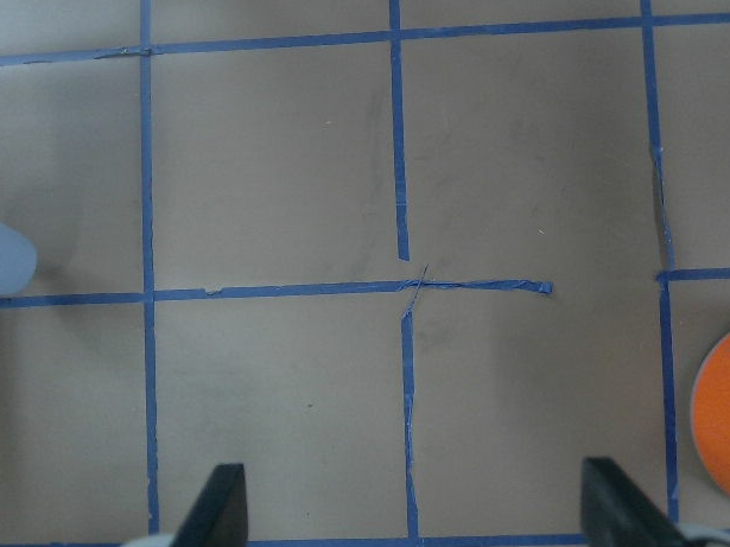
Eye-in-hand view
The image puts the spot at pixel x=214, y=360 at a depth of 53 cm.
Between the spot at pixel x=325, y=93 and the spot at pixel x=363, y=69, the distance is 4 cm.
The camera sees the spot at pixel x=169, y=145 at a depth of 53 cm.
The distance from the camera to the spot at pixel x=304, y=151 is 53 cm.
The range from the camera to the spot at pixel x=253, y=310 is 52 cm.
The spot at pixel x=325, y=93 lies at roughly 53 cm from the camera.
The Euclidean distance from the spot at pixel x=457, y=144 to the spot at pixel x=169, y=145 measures 28 cm.
The camera is separated from the spot at pixel x=457, y=144 by 52 cm.
